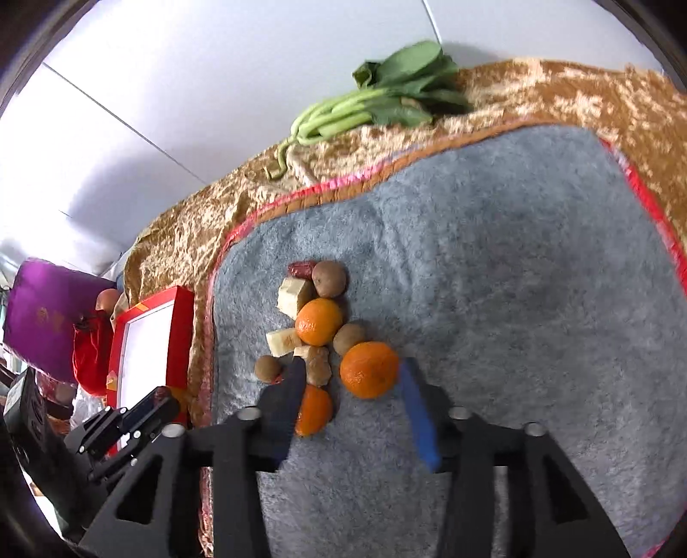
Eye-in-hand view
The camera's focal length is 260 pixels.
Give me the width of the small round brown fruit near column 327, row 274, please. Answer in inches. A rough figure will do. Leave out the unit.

1

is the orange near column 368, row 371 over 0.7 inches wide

Yes

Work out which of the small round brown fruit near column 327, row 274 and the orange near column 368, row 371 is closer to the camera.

orange

